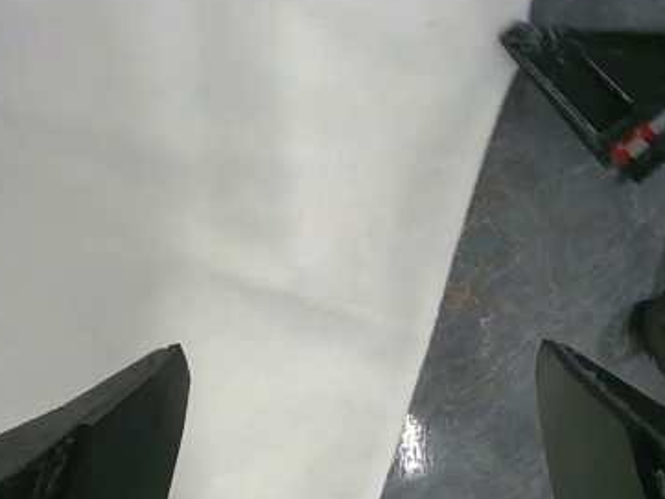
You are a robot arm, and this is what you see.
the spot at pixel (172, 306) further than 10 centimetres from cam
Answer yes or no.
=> yes
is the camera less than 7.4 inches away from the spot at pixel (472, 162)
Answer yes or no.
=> no
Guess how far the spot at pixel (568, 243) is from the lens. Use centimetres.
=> 42.5 centimetres, roughly.
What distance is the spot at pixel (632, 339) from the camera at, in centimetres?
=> About 46.4 centimetres from the camera.
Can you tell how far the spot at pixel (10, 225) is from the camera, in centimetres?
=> Maybe 27.0 centimetres.
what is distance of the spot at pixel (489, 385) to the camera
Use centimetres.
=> Looks like 40.0 centimetres.
